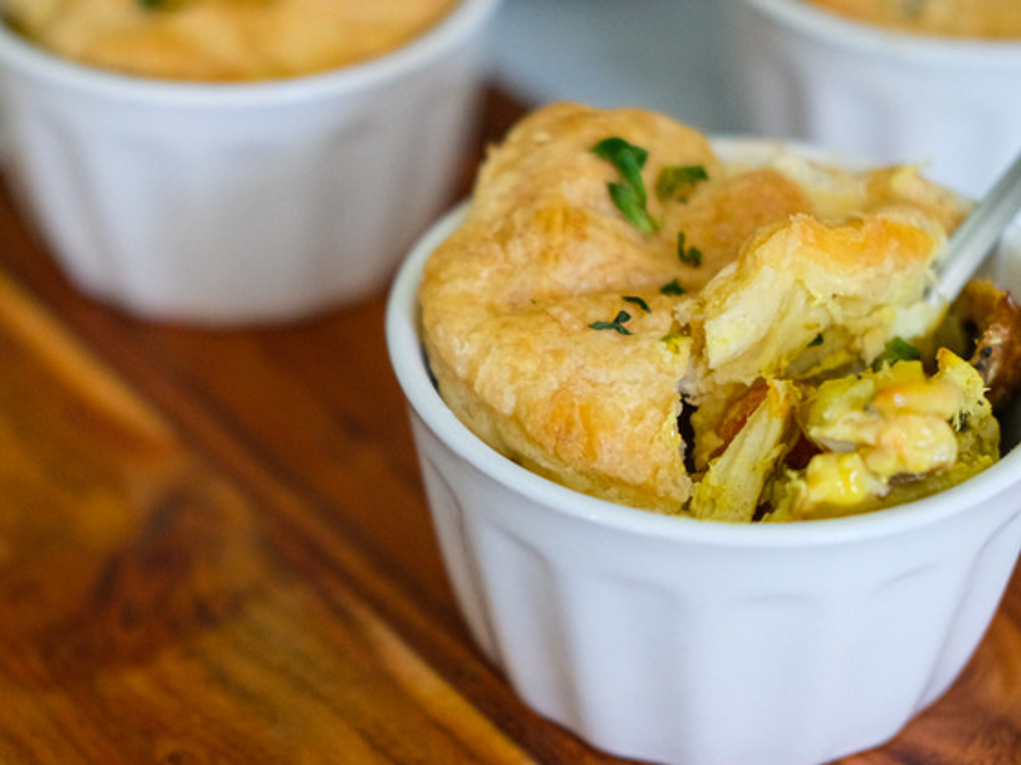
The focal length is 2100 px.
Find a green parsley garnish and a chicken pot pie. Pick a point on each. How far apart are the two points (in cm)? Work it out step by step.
Green parsley garnish: at (632, 182), depth ≈ 30.6 cm
Chicken pot pie: at (710, 323), depth ≈ 28.1 cm
Gap across the image ≈ 2.3 cm
Depth gap = 30.6 − 28.1 = 2.5 cm
Total distance = √(gap across the image² + depth gap²) = √(2.3² + 2.5²) = 3.4 cm
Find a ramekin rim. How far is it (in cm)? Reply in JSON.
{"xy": [747, 533], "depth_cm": 26.3}
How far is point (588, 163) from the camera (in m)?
0.31
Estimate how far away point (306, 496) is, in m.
0.36
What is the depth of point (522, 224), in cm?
30.2
